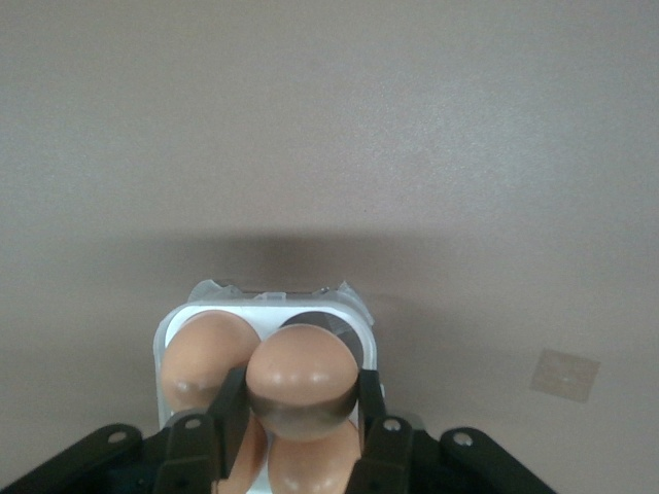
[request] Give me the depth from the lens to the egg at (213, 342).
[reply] 15.2 centimetres
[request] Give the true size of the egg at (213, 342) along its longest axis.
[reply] 4.0 centimetres
